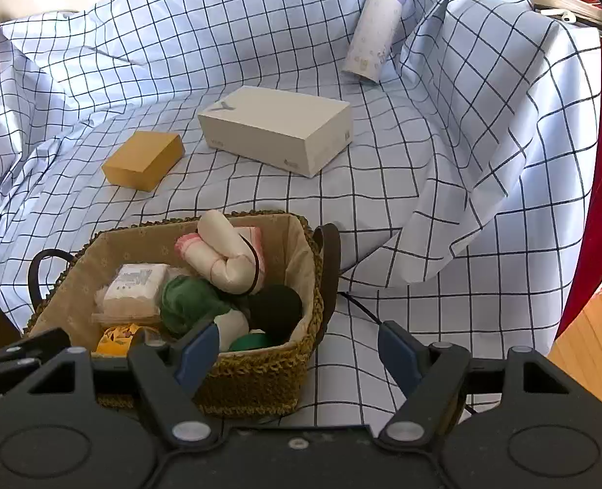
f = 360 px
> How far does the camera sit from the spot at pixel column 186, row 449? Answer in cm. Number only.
5.1
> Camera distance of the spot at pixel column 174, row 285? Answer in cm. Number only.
29.0
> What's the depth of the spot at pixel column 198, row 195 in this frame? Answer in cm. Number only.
39.3
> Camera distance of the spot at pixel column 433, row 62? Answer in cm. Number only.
43.4
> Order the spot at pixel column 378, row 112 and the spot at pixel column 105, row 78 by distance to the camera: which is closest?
spot at pixel column 378, row 112
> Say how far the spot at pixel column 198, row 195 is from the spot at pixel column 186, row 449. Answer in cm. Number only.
36.5
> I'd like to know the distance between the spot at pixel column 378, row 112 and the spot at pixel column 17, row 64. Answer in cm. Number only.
68.0
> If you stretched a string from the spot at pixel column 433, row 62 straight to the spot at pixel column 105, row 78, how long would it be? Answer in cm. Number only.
57.5
